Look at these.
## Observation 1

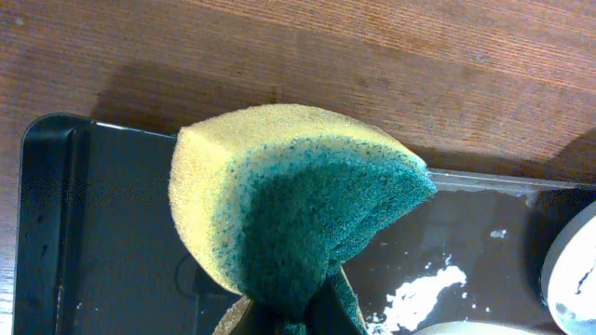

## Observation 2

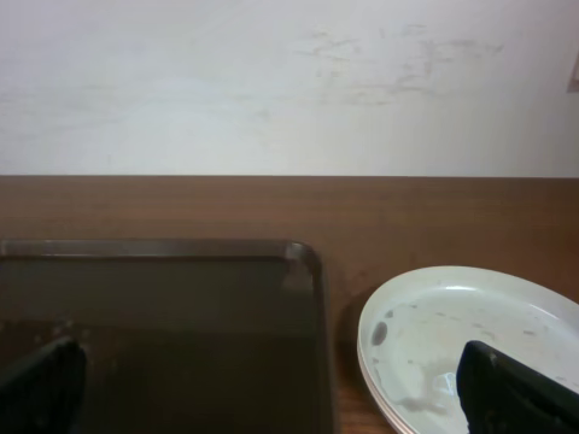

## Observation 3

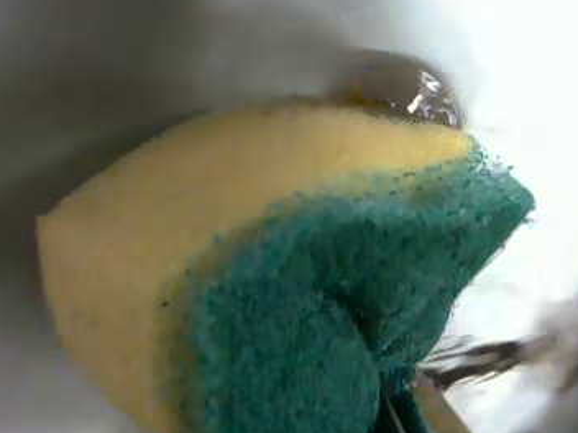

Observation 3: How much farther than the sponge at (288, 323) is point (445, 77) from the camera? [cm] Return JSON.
{"estimate_cm": 3}
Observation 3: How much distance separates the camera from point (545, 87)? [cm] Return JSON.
{"estimate_cm": 10}
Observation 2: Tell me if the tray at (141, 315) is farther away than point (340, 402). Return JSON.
{"estimate": true}
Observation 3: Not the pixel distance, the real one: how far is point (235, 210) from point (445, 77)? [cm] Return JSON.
{"estimate_cm": 5}
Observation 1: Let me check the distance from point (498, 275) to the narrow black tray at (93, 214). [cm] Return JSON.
{"estimate_cm": 38}
